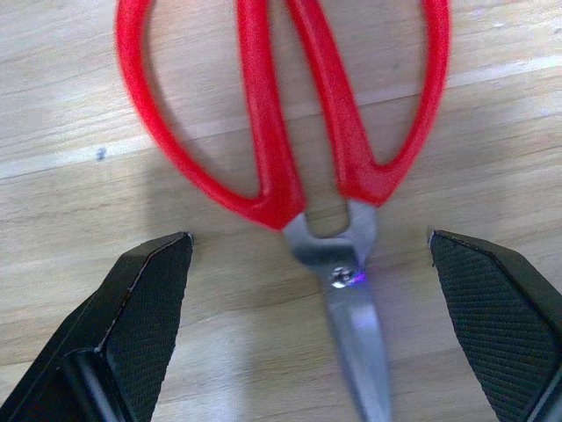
Q: Would you say point 281,149 sits under 64 millimeters away from the camera? Answer yes or no.
A: No.
Q: Camera-wise, point 487,309 or point 201,103, which is closer?
A: Point 487,309.
Q: What's the camera's distance to point 240,365? Measure in mm. Roughly is fine.
A: 111 millimeters.
Q: Q: distance between point 281,149 and point 240,365? Measure in mm. Roughly is fine.
A: 70 millimeters.
